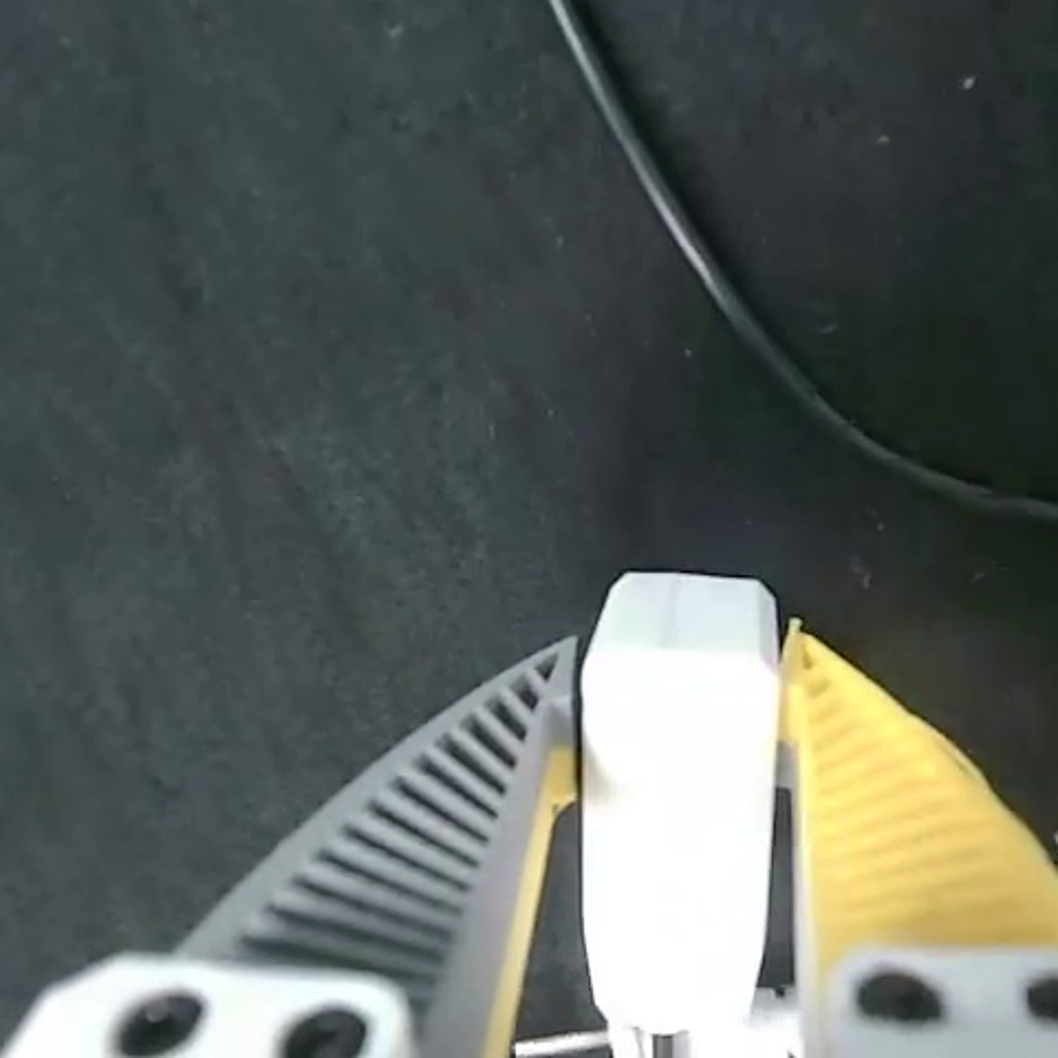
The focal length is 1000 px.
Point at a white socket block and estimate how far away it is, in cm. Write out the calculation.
Position in the image: (675, 728)
Edges: (580, 814), (772, 814)
Apparent size = 772 − 580 = 192 px
True size ≈ 2.2 cm
Depth = focal length × true size / apparent size = 1000 × 2.2 / 192 = 11.5 cm
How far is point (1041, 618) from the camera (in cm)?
12.0
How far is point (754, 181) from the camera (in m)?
0.106
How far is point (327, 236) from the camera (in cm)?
10.9
